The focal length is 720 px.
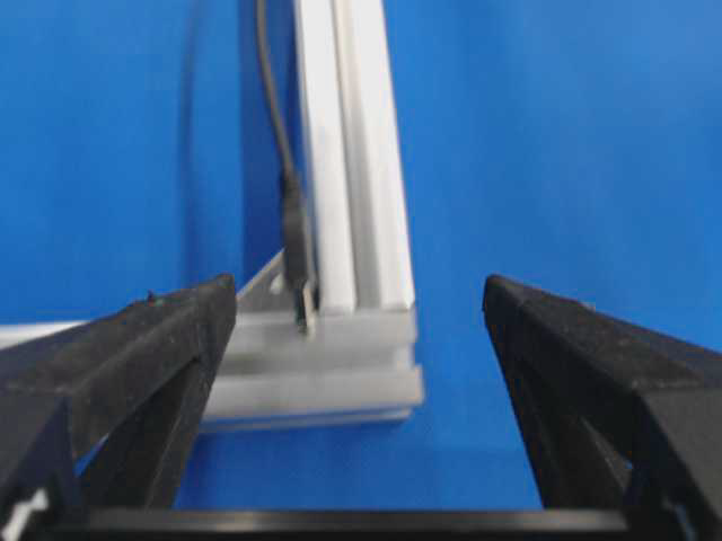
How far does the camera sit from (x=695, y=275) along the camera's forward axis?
284 mm

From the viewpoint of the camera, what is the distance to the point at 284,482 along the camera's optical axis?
232mm

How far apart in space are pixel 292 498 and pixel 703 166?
0.722ft

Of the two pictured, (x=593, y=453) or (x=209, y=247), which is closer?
(x=593, y=453)

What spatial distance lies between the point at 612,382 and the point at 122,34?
261 mm

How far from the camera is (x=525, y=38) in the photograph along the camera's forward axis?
31.9 centimetres

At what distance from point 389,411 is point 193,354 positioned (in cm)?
11.9

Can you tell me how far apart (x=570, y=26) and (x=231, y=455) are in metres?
0.239

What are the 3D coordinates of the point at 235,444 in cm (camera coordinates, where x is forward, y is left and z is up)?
(23.4, 3.7, -5.8)

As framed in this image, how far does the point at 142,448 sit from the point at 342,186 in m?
0.149

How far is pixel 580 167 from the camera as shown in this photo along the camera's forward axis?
29.5 cm

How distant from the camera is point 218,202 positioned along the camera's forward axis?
0.875 feet

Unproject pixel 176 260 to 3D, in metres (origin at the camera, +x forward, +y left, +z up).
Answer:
(0.256, 0.061, 0.002)

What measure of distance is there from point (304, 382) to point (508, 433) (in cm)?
7.7

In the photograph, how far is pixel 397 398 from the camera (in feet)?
0.728

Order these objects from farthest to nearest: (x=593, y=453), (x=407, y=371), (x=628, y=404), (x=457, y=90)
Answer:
(x=457, y=90) → (x=407, y=371) → (x=593, y=453) → (x=628, y=404)

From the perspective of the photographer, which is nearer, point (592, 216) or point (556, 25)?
point (592, 216)

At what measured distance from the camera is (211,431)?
233 mm

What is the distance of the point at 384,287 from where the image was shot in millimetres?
232

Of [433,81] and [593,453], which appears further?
[433,81]

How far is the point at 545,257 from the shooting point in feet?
0.906

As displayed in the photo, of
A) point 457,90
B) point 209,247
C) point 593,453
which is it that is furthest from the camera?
point 457,90

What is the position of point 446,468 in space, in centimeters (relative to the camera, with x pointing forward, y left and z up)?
(24.1, -3.3, -6.8)
